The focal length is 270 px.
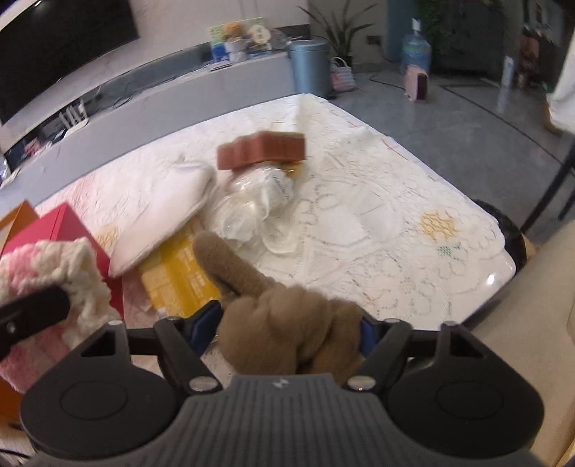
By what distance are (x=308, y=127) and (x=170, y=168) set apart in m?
0.24

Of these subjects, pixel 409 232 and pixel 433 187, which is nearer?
pixel 409 232

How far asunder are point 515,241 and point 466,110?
1.42 meters

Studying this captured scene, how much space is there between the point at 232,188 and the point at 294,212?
0.237ft

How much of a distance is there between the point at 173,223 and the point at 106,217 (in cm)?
21.7

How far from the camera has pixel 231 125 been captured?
1.554 ft

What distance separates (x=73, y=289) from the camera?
0.10m

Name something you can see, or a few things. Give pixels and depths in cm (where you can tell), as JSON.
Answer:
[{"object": "yellow packet", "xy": [179, 269], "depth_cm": 21.1}, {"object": "tabletop", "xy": [377, 230], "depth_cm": 27.4}, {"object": "brown plush", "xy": [287, 331]}, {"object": "crumpled clear bag", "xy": [258, 208]}]

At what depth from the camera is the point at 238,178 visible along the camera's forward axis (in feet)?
0.90

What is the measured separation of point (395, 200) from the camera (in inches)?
11.86

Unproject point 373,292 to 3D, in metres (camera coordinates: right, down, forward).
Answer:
(0.080, 0.045, 0.231)

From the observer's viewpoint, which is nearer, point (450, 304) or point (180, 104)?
point (450, 304)

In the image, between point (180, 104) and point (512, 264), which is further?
point (180, 104)

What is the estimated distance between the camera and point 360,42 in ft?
5.32

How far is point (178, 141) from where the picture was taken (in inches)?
18.28

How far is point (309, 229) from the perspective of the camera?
0.28m

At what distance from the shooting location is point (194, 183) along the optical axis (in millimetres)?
244

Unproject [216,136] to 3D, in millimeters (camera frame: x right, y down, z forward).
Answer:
(-123, -193, 453)
